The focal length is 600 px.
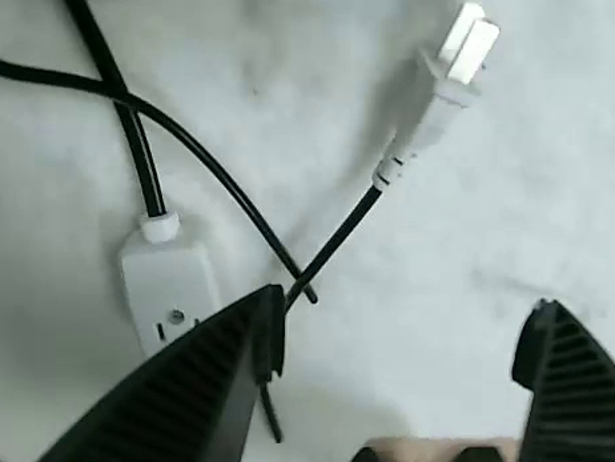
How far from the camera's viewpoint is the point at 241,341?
11.3 centimetres

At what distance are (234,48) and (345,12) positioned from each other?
0.03 meters

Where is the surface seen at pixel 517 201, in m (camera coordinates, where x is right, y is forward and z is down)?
(0.066, 0.187, -0.009)

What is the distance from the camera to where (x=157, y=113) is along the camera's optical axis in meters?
0.17

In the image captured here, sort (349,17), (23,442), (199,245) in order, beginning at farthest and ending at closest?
(23,442) > (199,245) > (349,17)

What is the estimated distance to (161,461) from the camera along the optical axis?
0.09 meters

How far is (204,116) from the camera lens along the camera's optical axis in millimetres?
175

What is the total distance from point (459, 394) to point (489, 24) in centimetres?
14.1

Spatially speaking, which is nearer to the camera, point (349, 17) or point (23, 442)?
point (349, 17)

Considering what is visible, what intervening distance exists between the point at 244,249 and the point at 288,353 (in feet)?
0.16

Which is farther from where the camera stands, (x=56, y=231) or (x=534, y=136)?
(x=56, y=231)

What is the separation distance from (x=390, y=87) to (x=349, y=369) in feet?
0.36

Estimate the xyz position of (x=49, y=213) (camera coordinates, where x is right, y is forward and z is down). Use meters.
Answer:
(-0.082, 0.194, -0.005)

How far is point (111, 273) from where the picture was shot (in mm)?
206

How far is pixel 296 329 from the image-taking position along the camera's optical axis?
0.712 feet

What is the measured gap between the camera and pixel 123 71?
6.62 inches

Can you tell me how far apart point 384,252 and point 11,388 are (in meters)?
0.15

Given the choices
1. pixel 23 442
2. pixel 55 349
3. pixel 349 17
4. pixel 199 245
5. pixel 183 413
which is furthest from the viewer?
pixel 23 442

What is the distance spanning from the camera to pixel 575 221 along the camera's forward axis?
0.626ft

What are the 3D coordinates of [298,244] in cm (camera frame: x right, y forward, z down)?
(-0.3, 19.8, 0.4)

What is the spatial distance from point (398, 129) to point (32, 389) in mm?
172

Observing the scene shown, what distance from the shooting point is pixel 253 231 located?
0.20m

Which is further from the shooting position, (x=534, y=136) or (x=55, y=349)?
(x=55, y=349)
